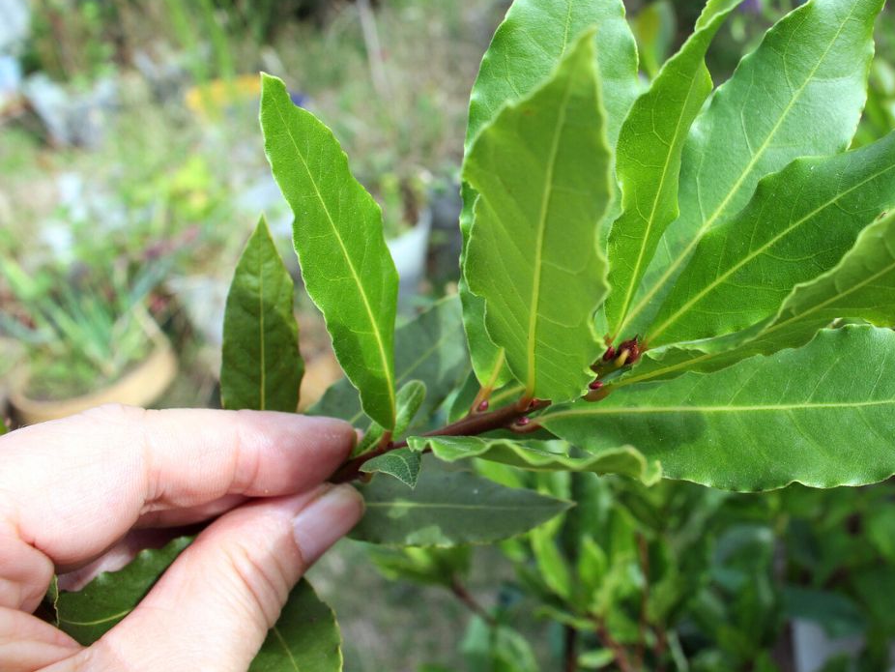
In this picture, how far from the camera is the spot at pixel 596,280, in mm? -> Maybe 177 millimeters.
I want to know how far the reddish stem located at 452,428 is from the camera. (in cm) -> About 23.5 centimeters.
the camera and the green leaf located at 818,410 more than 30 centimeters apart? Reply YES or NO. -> NO
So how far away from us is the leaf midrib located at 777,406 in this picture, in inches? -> 8.3 inches, roughly.
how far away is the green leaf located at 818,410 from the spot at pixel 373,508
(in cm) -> About 11.1 centimeters, straight-line.
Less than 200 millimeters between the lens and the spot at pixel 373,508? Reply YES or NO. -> NO
